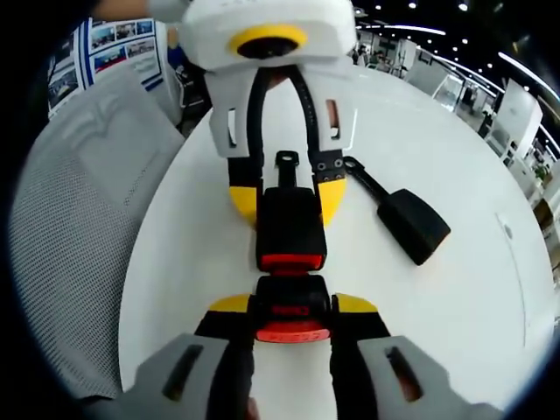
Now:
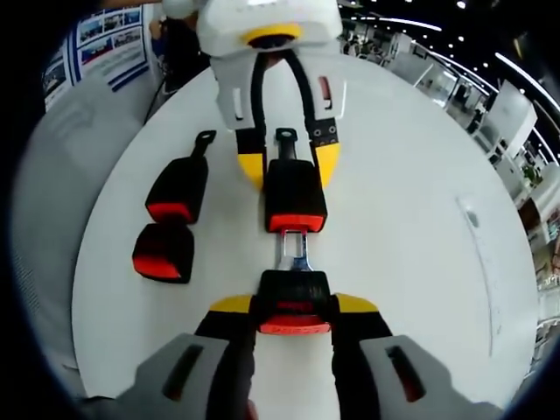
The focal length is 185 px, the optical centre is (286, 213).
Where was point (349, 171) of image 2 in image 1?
[430, 200]
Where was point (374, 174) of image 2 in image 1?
[445, 201]
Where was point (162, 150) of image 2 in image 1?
hidden
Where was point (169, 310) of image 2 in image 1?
[304, 367]
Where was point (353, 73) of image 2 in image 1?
[383, 88]
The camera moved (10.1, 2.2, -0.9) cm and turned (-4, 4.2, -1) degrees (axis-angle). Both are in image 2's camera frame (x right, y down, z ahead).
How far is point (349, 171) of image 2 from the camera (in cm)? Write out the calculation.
In image 1: (430, 200)
Lens distortion: too large to triangulate
Depth by eye ≈ 21.5 cm
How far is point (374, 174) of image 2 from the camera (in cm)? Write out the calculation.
In image 1: (445, 201)
Lens distortion: too large to triangulate
Depth by eye ≈ 21.8 cm
